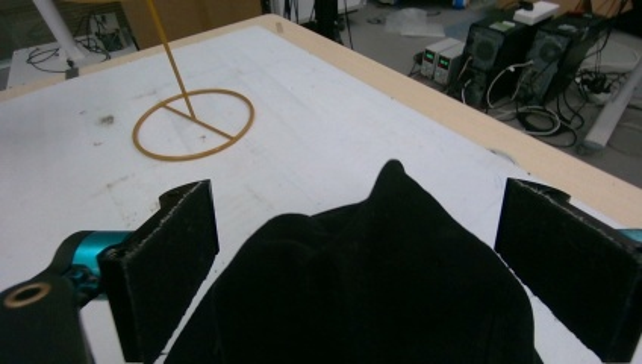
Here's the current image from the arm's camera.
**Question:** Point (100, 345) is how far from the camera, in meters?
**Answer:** Around 0.241 m.

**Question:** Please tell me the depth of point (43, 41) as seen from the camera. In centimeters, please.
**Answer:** I'd estimate 219.8 cm.

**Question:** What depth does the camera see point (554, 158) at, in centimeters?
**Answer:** The camera is 38.0 cm from point (554, 158).

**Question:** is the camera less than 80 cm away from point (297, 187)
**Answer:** yes

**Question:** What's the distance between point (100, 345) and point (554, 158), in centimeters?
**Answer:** It comes to 47.9 cm.

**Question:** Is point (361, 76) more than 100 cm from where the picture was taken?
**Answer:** no

